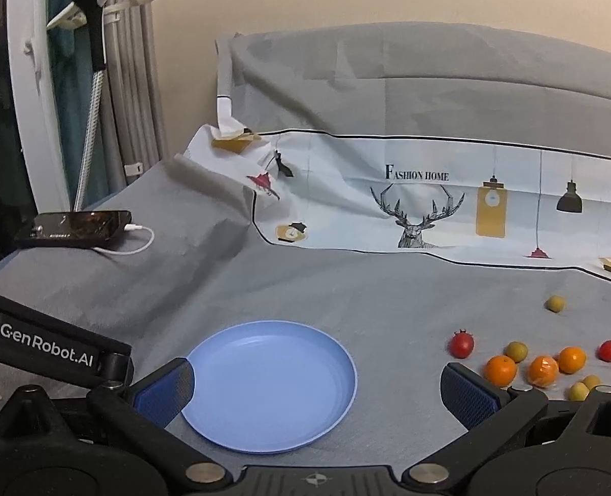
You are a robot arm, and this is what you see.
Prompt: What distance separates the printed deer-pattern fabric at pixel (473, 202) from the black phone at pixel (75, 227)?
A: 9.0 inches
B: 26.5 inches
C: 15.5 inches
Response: B

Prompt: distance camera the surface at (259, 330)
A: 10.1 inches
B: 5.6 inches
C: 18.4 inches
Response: C

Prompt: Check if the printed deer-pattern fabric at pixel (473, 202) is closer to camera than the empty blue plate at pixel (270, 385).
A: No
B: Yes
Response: A

